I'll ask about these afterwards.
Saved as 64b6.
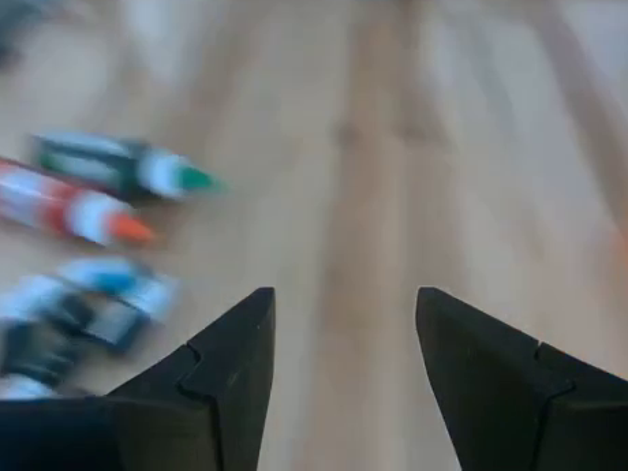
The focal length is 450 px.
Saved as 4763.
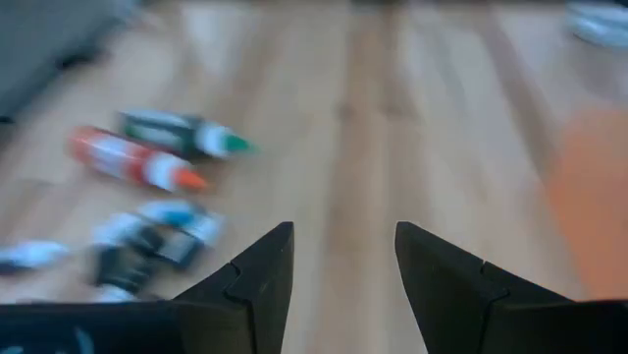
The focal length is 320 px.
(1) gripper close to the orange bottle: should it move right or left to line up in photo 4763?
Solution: left
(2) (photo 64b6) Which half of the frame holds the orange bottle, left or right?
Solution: left
